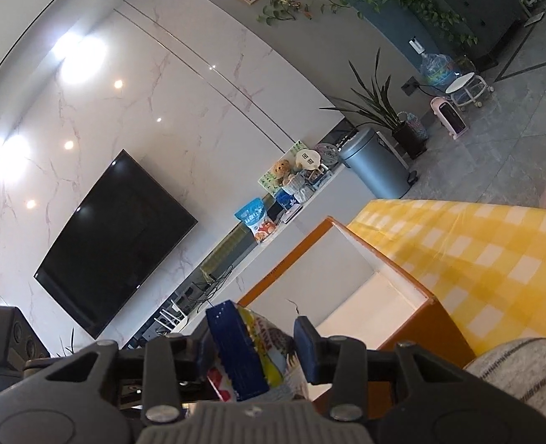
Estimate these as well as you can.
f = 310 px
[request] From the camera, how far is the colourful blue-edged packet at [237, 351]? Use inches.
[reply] about 4.4 inches
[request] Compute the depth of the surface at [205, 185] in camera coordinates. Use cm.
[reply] about 199.4 centimetres
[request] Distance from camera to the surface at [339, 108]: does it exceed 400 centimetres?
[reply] no
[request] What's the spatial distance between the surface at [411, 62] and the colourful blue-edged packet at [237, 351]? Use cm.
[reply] about 251.7 centimetres
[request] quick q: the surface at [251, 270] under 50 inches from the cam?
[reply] no
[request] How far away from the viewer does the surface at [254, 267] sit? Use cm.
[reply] about 180.7 centimetres
